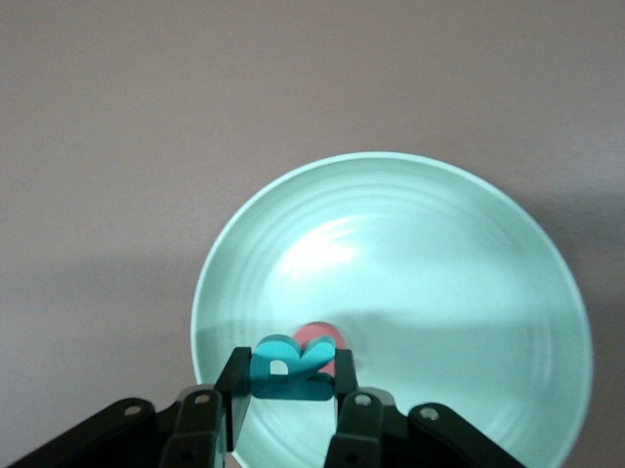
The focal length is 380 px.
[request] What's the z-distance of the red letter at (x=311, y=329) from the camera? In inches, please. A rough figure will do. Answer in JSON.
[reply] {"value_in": 8}
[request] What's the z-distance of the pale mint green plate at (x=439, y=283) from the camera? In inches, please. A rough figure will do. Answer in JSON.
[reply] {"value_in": 8}
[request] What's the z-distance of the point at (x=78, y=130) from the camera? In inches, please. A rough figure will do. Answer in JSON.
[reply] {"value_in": 10}
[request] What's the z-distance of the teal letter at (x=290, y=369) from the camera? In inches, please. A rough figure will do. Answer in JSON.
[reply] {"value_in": 6}
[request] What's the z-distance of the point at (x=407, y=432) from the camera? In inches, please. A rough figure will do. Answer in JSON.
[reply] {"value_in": 4}
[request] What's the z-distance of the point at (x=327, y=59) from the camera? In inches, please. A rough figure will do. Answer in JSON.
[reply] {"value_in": 9}
